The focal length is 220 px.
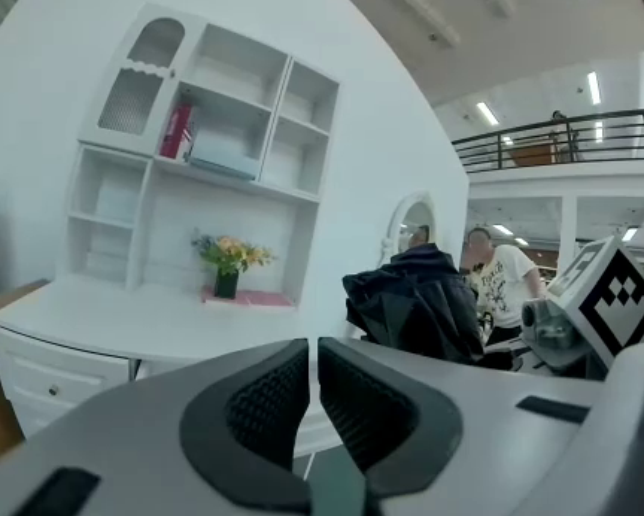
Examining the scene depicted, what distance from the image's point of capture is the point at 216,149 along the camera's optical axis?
0.65 meters

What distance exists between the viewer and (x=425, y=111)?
165.3 cm

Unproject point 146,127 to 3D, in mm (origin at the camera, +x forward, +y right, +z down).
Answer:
(560, -594, -434)

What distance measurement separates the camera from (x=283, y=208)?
44.25 inches

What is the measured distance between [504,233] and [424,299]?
860.2cm

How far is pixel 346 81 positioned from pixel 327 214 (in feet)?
2.92

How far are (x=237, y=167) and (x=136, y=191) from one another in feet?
1.67

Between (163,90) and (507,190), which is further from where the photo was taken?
(507,190)

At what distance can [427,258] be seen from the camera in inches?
6.76

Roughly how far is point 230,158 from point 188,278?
1.927ft

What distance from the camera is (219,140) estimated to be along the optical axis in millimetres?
896

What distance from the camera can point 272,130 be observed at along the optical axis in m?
0.80

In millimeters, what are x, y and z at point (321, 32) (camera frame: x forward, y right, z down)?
(1028, 19, -1431)

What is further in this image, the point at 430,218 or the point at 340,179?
the point at 430,218

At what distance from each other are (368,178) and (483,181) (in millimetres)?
3781

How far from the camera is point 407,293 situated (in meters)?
0.15

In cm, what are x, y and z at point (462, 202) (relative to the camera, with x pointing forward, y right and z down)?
(215.7, 151.0, -56.6)

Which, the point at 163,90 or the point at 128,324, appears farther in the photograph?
the point at 163,90

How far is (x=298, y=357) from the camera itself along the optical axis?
0.10m

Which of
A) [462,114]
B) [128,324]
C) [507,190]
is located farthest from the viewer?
[462,114]

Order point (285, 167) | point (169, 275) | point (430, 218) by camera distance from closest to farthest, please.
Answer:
point (169, 275) → point (285, 167) → point (430, 218)

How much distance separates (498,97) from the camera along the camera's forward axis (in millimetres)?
3518

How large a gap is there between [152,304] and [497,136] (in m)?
5.76
